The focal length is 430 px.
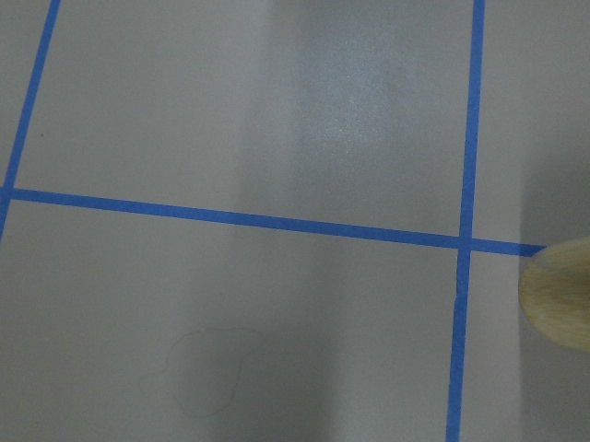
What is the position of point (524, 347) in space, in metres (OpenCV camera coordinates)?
(0.176, 0.099, 0.328)

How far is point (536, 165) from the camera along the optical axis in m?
0.35

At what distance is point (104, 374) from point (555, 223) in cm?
38.5

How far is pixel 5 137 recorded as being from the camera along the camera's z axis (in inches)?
15.37

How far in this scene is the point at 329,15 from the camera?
1.271ft

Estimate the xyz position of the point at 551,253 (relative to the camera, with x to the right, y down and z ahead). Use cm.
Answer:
(18.5, 2.5, 30.8)

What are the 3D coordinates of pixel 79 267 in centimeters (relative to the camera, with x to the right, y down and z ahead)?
(-18.5, 4.1, 36.4)

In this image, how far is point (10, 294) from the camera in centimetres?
36.5

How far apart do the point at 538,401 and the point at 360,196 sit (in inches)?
8.11

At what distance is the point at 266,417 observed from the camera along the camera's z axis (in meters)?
0.33

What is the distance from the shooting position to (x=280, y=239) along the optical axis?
35.6 centimetres

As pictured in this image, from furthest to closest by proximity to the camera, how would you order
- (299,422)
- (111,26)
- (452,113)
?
(111,26)
(452,113)
(299,422)

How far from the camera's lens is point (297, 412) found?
332mm

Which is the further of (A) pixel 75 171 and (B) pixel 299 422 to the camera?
(A) pixel 75 171

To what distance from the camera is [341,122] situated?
0.37 m

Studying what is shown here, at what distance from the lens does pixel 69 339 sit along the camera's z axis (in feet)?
1.16

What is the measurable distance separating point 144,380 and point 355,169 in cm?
24.5

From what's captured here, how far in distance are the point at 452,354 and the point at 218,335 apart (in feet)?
0.61

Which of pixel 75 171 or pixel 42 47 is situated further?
pixel 42 47

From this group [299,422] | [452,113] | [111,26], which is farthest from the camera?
[111,26]

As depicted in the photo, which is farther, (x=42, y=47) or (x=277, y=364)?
(x=42, y=47)

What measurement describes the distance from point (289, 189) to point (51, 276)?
0.712 feet

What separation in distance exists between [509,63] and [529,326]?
0.22m
